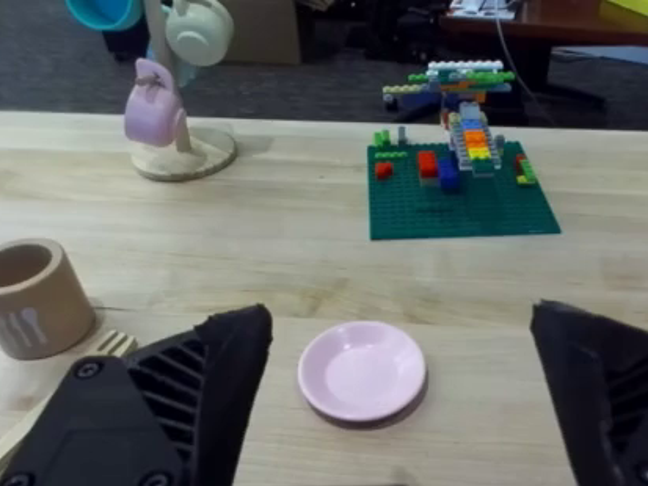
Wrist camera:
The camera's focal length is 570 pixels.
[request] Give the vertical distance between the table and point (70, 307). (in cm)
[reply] It's 2.8 centimetres up.
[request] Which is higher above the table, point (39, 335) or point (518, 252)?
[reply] It's point (39, 335).
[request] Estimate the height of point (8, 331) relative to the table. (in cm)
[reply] It's 2.7 centimetres up.
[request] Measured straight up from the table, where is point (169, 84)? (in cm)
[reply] It's 8.8 centimetres up.
